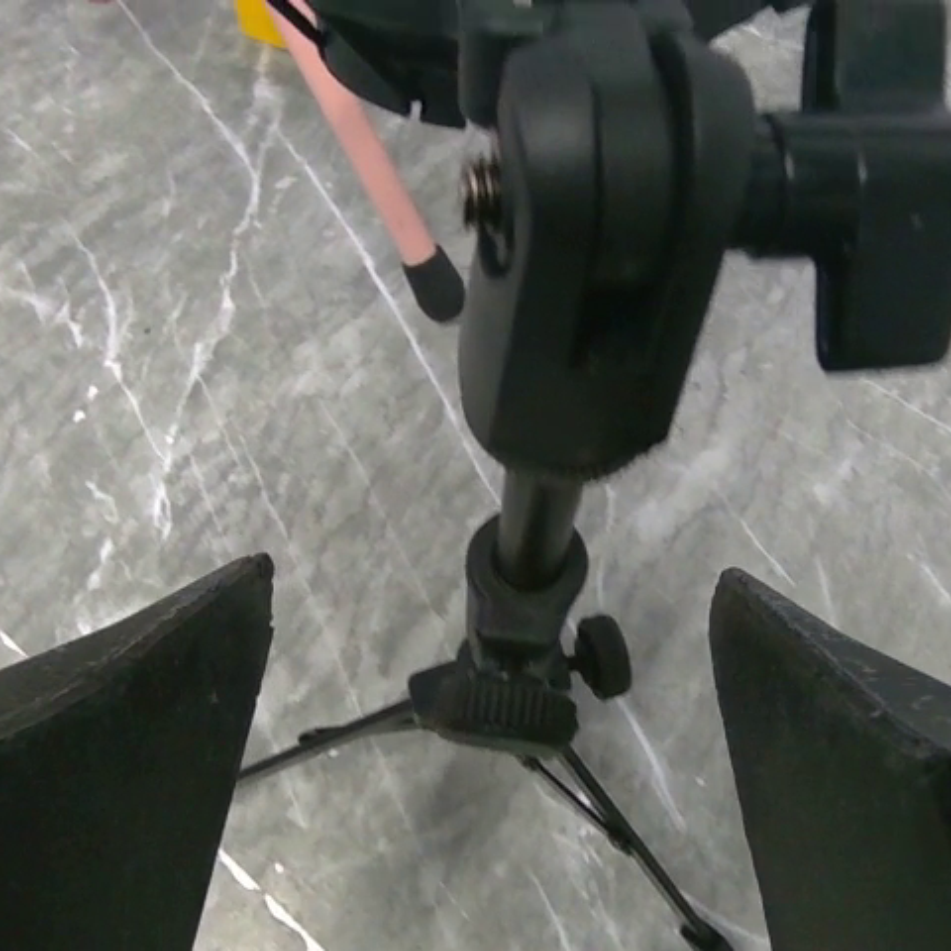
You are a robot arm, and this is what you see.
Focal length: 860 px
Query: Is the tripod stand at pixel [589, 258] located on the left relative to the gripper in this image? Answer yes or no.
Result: No.
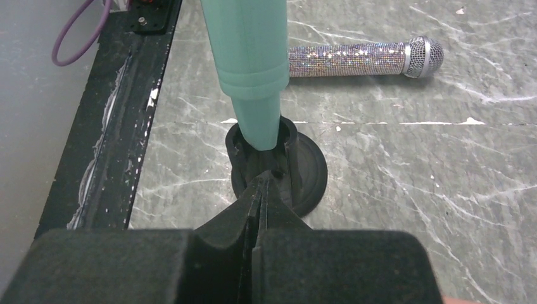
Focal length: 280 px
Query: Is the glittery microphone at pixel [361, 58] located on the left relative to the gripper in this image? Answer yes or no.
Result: No.
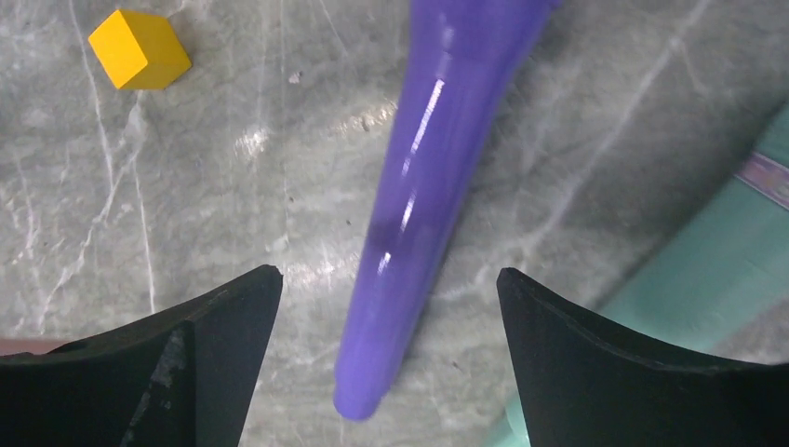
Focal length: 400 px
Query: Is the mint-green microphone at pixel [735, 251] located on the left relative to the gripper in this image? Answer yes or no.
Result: No.
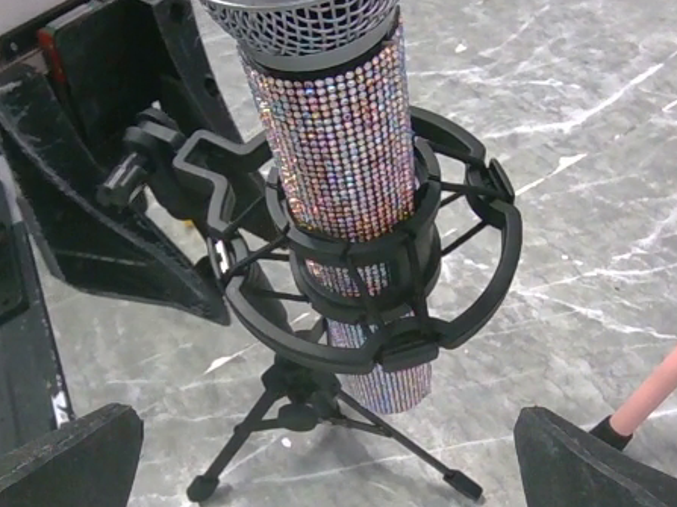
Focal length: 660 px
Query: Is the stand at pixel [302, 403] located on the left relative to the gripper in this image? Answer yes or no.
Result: Yes.
